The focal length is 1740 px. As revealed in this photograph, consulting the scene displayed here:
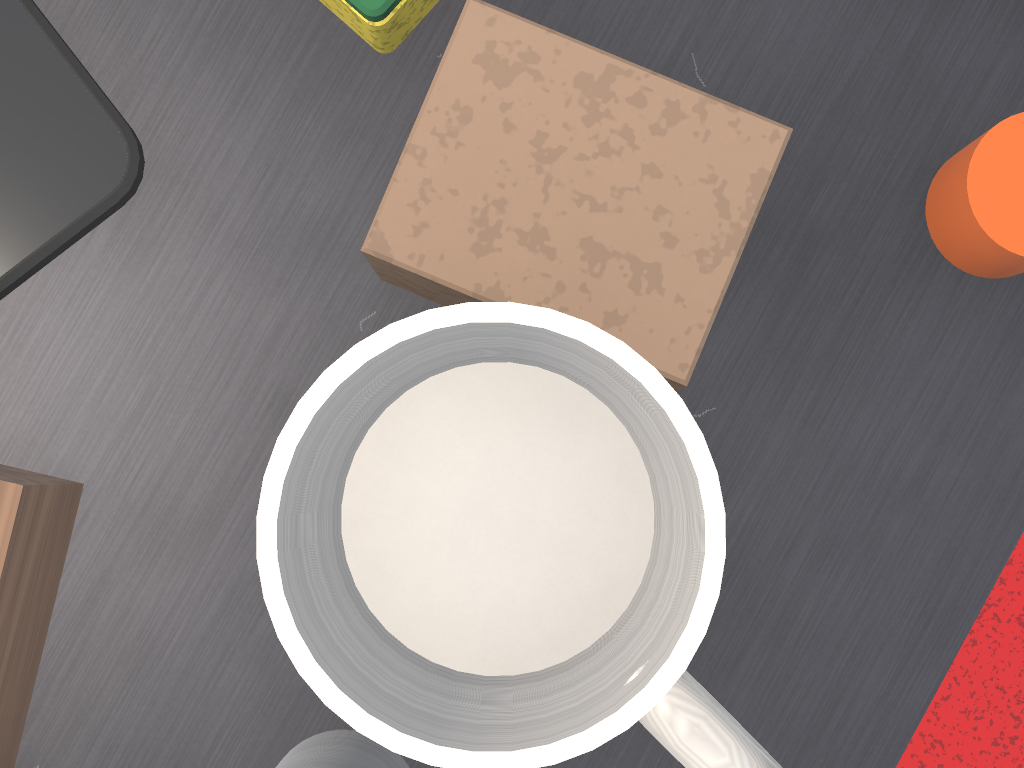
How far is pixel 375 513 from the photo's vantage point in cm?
34.4

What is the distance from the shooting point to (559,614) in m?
0.34

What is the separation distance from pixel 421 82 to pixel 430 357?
0.08 meters

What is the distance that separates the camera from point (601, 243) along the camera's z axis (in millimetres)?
303

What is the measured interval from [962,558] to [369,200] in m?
0.14

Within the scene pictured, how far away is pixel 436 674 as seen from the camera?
32.6 cm

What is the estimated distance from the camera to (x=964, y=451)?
348 millimetres

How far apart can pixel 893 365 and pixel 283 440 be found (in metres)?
0.15

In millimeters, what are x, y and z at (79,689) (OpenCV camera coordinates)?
(-86, 61, 346)

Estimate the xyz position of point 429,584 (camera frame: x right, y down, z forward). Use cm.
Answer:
(-1.6, 4.0, 34.3)

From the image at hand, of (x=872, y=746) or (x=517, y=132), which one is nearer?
(x=517, y=132)

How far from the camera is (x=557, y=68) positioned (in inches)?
11.98

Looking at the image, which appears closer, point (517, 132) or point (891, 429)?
point (517, 132)

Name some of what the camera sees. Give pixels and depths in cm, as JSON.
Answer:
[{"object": "box", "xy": [574, 188], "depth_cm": 30.3}]

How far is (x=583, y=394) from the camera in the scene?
0.34 m

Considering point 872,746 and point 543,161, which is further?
point 872,746

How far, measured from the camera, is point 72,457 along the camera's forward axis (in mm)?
349

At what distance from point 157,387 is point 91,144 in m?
0.05
